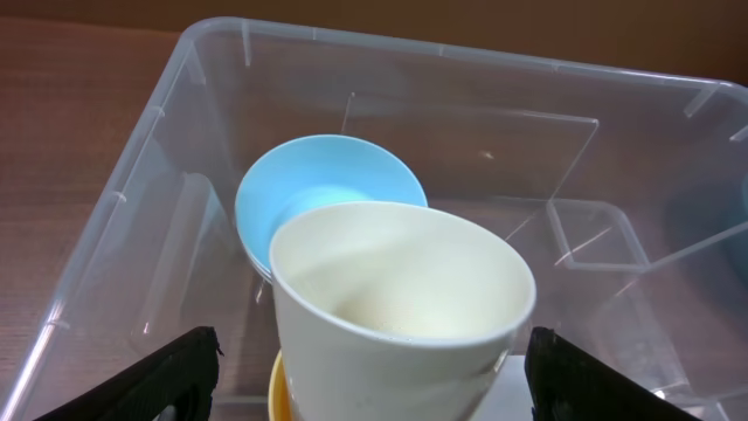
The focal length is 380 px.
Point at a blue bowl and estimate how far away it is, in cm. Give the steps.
Position in the image: (325, 170)
Opposite edges: (238, 227), (394, 156)
Size in pixels = sqrt((394 - 238)**2 + (227 - 156)**2) = 171 px
Actual size ~ 11.3 cm
Depth = focal length * actual size / size in pixels = 380 * 11.3 / 171 = 25.1 cm
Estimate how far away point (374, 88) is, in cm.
25.8
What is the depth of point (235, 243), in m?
0.29
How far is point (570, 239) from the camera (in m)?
0.34
